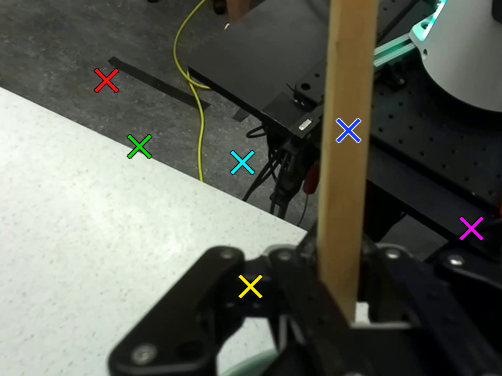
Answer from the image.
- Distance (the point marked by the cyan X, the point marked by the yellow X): 123.6 cm
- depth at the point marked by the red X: 150.7 cm
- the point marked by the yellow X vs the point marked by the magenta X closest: the point marked by the yellow X
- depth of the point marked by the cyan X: 135.3 cm
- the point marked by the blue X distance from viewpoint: 13.4 cm
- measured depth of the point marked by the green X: 136.3 cm
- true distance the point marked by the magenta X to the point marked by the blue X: 29.5 cm
